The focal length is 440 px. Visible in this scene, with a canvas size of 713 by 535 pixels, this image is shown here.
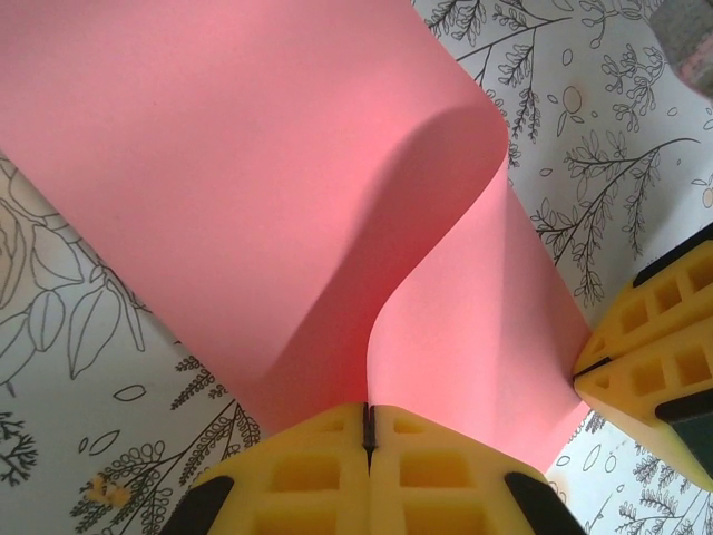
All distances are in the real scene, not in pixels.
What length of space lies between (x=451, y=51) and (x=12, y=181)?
0.108 meters

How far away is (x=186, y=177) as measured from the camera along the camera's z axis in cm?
8.9

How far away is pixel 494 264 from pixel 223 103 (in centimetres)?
8.4

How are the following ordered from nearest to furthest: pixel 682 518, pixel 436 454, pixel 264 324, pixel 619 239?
pixel 436 454, pixel 264 324, pixel 619 239, pixel 682 518

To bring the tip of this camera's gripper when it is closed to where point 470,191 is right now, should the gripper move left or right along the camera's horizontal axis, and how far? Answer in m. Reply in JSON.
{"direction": "right", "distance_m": 0.029}

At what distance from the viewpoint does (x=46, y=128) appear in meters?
0.078

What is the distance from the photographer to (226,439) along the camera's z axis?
3.75 inches

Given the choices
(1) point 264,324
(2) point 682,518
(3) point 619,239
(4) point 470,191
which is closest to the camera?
(1) point 264,324

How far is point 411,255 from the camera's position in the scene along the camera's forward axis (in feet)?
0.376

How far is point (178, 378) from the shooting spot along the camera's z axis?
9.1cm

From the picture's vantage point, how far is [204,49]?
0.090m

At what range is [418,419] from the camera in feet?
0.268

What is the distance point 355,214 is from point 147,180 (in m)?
0.047

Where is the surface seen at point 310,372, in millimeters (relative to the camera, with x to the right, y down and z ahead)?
(-12, 24, 102)

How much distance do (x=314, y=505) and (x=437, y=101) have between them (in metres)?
0.101

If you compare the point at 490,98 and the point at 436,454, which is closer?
the point at 436,454

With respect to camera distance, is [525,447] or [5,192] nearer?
[5,192]

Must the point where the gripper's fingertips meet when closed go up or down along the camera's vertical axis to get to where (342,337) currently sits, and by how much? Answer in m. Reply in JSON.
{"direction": "up", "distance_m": 0.018}

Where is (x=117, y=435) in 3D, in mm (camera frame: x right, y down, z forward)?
(-48, 33, 86)

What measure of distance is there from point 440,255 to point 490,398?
0.046 m

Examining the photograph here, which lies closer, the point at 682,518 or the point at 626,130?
the point at 626,130

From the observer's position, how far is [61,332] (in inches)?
3.20

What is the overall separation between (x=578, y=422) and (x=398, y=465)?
0.108m

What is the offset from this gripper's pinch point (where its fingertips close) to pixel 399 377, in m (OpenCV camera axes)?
(0.008, -0.008, 0.012)

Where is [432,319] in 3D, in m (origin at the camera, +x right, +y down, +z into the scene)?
(0.019, 0.013, 0.115)

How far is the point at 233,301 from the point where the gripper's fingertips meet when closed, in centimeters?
4.0

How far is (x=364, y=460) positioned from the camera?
2.69 inches
